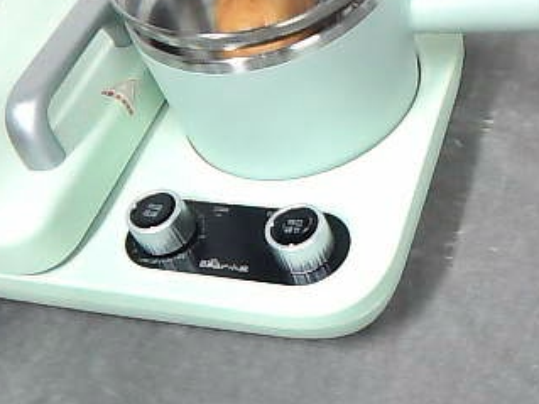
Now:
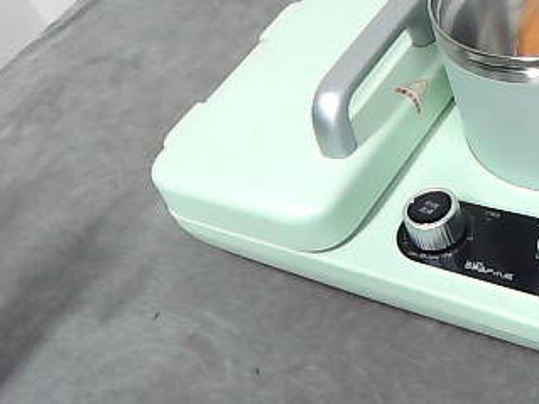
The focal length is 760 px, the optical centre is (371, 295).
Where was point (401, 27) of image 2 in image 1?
[95, 27]
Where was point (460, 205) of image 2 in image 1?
[186, 204]
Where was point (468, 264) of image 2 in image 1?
[203, 263]
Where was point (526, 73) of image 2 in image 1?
[229, 62]
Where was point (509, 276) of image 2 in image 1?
[244, 268]
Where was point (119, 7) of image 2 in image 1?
out of view
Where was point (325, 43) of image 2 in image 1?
[19, 49]
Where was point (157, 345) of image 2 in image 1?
out of view
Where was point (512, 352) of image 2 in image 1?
[264, 343]
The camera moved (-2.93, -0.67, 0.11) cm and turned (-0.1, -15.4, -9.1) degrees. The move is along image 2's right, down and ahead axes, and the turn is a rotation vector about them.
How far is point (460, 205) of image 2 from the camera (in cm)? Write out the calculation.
Match in image 1: (186, 204)
Lens distortion: small
Corrected for the turn = (186, 204) rotated by (0.1, 15.4, 9.1) degrees = (409, 194)
Disparity in x = 409 - 460 = -51 px
Pixels from centre = 409 - 371 = 38 px
Depth = (focal length * move right - pixels from centre * move ahead) / disparity = (760 * (-2.93) - 38 * 0.11) / (-51) = (-2226.8 - 4.18) / (-51) = -2230.98 / (-51) = 43.7 cm
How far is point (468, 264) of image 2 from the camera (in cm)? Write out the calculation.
Match in image 1: (203, 263)
Lens distortion: small
Corrected for the turn = (203, 263) rotated by (0.1, 15.4, 9.1) degrees = (416, 253)
Disparity in x = 416 - 468 = -52 px
Pixels from centre = 416 - 371 = 45 px
Depth = (focal length * move right - pixels from centre * move ahead) / disparity = (760 * (-2.93) - 45 * 0.11) / (-52) = (-2226.8 - 4.95) / (-52) = -2231.75 / (-52) = 42.9 cm
